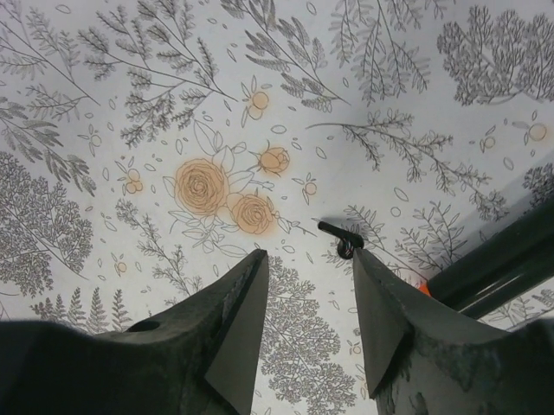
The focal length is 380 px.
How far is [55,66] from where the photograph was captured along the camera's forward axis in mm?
276

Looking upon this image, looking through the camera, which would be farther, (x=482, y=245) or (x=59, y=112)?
(x=59, y=112)

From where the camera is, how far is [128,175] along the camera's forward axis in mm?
277

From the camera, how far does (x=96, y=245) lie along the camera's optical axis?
0.296 m

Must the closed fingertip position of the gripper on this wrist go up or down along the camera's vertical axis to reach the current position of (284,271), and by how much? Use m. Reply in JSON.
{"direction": "down", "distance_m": 0.024}

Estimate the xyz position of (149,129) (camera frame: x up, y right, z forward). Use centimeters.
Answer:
(5.3, -8.6, 26.5)

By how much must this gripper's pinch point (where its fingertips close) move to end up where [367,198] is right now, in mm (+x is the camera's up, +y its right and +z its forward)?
(26, 43, 83)

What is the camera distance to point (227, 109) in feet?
0.809

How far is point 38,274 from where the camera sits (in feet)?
1.044

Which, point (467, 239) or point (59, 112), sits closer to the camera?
point (467, 239)

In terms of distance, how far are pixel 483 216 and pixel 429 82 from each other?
8.6cm

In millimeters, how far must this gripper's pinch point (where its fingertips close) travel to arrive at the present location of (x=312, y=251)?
100

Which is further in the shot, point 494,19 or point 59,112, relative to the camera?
point 59,112

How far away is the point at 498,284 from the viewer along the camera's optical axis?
190 mm

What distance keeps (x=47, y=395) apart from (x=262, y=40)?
23.0 cm

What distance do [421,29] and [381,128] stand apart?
5.8 centimetres

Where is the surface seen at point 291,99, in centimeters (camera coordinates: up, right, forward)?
(6.7, 0.9, 23.3)

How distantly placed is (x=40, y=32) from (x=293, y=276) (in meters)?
0.243

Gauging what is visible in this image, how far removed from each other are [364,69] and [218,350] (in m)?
0.190

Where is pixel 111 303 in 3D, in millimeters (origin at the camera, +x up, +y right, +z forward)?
(-75, -128, 303)

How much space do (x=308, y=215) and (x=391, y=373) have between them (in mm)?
166

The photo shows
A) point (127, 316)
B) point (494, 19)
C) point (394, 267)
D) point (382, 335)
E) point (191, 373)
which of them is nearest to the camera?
point (191, 373)

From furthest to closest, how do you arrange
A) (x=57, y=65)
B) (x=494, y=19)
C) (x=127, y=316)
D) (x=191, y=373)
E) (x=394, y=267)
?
(x=127, y=316) → (x=57, y=65) → (x=394, y=267) → (x=494, y=19) → (x=191, y=373)

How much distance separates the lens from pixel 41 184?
11.79 inches

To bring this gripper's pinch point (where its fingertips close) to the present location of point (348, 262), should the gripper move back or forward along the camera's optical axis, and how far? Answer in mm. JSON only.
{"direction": "forward", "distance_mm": 94}

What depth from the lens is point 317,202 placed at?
24.1 centimetres

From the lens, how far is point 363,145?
22.6 centimetres
